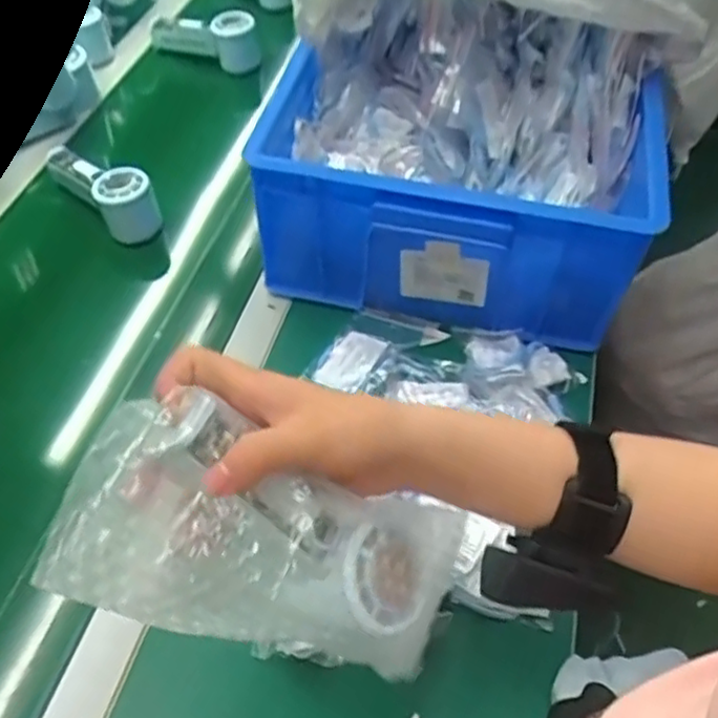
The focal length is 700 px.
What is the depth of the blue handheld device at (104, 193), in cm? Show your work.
Edges: (56, 146), (150, 239)
Actual size: about 14.1 cm
Size in pixels = sqrt((150 - 56)^2 + (239 - 146)^2) = 132 px
Depth = focal length * actual size / size in pixels = 700 * 14.1 / 132 = 74.8 cm
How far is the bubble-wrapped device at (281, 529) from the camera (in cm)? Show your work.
Edges: (73, 474), (443, 597)
Actual size: about 18.4 cm
Size in pixels = sqrt((443 - 73)^2 + (597 - 474)^2) = 390 px
Depth = focal length * actual size / size in pixels = 700 * 18.4 / 390 = 33.0 cm
